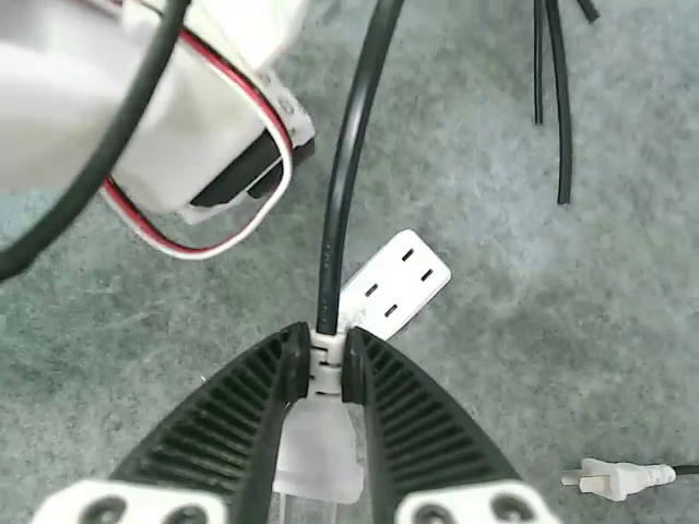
### What's the 3D distance the surface at (617, 298) to the surface at (149, 265)?
Options: 0.219 metres | 0.104 metres
0.219 metres

### What's the 3D distance the white outlet strip at pixel (399, 284) to the small two-prong plug at pixel (612, 476)?
Options: 0.219 metres | 0.124 metres
0.124 metres

### What's the 3D distance the surface at (581, 93) to the surface at (281, 135)?
Options: 0.430 metres | 0.179 metres | 0.277 metres
0.179 metres

### What's the 3D distance the surface at (197, 203) to the surface at (149, 258)?
Options: 0.098 metres | 0.177 metres
0.098 metres

### farther from camera: the surface at (294, 391) or the white outlet strip at pixel (399, 284)?
Options: the surface at (294, 391) | the white outlet strip at pixel (399, 284)
the white outlet strip at pixel (399, 284)

### Is the small two-prong plug at pixel (612, 476) at less than 0.1 metres from the camera?
Options: Yes | No
No

